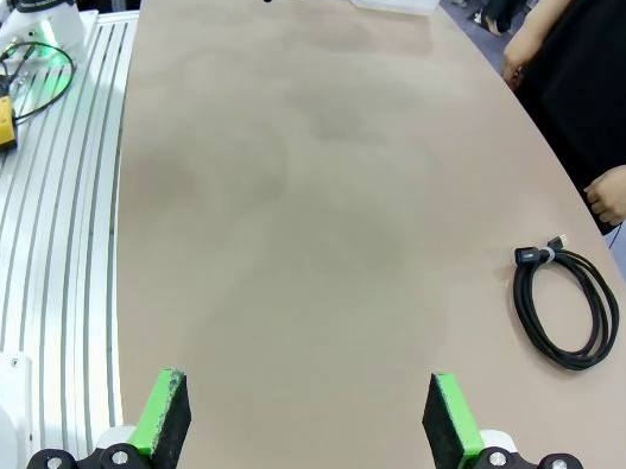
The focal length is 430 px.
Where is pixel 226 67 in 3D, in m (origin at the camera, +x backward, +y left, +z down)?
(-0.551, 0.116, -0.230)

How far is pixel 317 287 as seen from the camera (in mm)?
388

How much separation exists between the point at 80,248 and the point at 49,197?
0.373 feet

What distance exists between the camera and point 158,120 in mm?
475

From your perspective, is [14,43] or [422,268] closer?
[422,268]

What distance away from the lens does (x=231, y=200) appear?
42.6 centimetres

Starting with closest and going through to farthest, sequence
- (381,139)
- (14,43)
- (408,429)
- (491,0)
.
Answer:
(408,429), (381,139), (14,43), (491,0)

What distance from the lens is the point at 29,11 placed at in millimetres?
633

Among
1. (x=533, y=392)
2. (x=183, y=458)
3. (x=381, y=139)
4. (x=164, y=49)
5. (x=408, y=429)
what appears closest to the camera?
(x=183, y=458)

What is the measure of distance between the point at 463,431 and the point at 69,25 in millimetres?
957

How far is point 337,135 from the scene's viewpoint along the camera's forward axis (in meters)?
0.51

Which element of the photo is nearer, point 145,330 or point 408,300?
point 145,330

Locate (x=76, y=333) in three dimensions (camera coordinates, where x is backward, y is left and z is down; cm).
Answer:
(-45.9, 28.7, 11.7)

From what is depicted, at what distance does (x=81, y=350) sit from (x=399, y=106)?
0.52 meters

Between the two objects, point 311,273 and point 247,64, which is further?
point 247,64

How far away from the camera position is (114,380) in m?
0.44

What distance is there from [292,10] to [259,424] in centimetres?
64.7

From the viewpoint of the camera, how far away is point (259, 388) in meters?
0.33

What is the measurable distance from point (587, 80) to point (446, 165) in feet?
1.42

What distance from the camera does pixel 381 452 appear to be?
31.3cm

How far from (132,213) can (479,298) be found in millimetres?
357

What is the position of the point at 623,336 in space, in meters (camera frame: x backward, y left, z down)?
(-0.422, -0.384, 0.118)

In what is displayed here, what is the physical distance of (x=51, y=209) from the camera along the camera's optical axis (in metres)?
0.55
